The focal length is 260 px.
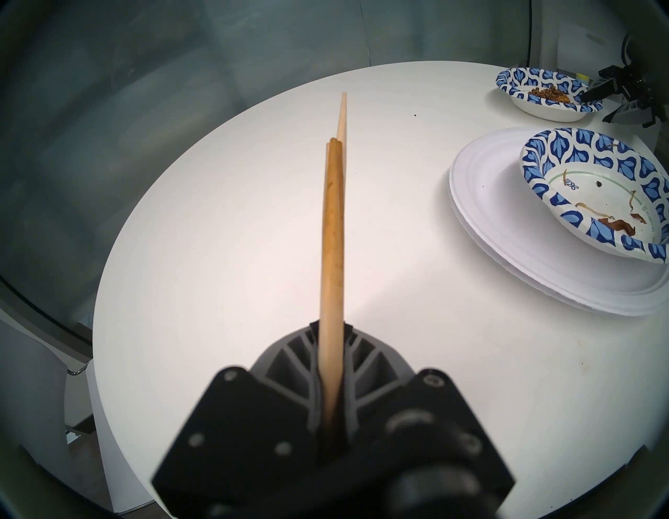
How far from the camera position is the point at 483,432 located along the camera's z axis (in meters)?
0.058

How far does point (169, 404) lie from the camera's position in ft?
0.627

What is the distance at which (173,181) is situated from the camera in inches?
17.54

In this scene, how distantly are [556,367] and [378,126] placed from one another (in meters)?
0.389

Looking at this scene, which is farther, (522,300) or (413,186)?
(413,186)

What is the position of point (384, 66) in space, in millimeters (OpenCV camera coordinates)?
(133, -497, 606)

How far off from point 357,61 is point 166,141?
0.651 metres

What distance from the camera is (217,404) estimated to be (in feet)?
0.215

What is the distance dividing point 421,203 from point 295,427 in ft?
0.834

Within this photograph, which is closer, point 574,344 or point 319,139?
point 574,344

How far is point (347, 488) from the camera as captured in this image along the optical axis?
0.146 feet

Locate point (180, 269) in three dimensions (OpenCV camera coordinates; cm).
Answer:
(-18.3, 1.4, 29.0)

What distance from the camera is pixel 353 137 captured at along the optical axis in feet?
1.277

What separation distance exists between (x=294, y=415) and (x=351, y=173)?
309mm

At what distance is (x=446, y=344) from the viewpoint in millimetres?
177

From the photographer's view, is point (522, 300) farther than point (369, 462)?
Yes

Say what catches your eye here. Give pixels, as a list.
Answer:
- blue-patterned plate [579, 145]

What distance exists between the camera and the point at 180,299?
0.261 m
